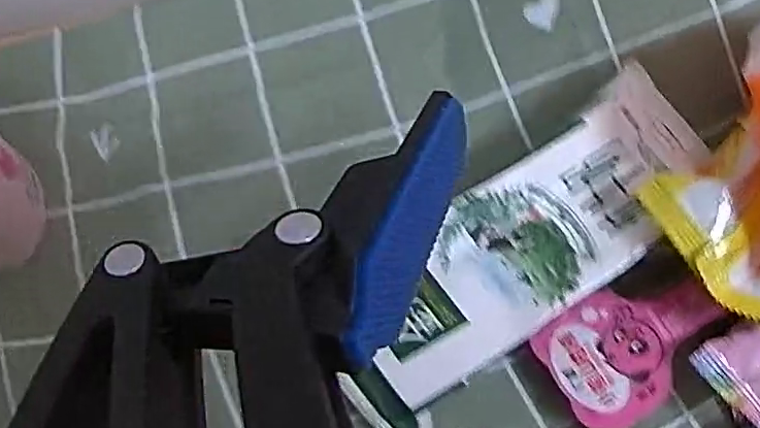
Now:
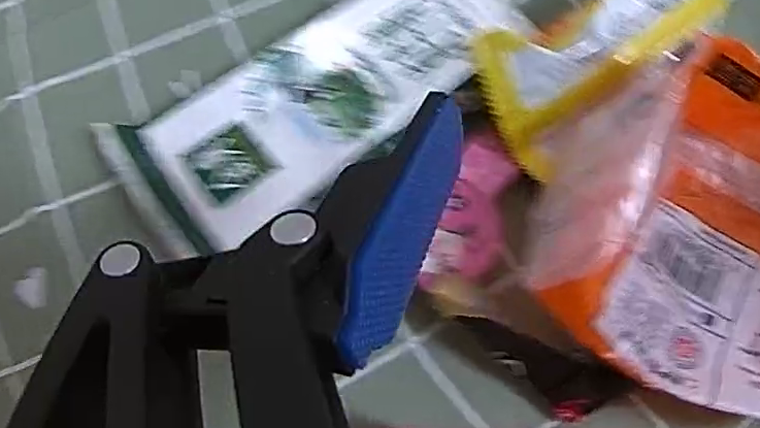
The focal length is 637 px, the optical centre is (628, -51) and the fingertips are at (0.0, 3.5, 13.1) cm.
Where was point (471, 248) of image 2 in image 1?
[641, 392]
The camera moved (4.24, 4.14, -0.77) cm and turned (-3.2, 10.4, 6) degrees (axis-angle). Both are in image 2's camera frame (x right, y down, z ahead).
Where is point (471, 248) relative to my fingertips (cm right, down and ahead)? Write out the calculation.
Match in image 1: (641, 392)
Lens distortion: too large to triangulate
Depth by eye ~ 19.0 cm
Right of the camera ~ -5.2 cm
Down from the camera ~ 9.9 cm
From the fingertips = (right, down, depth) - fingertips = (-5.2, 9.9, 19.0) - (0.0, 3.5, 13.1) = (-5.2, 6.4, 5.9) cm
Is that point where the fingertips would close? no
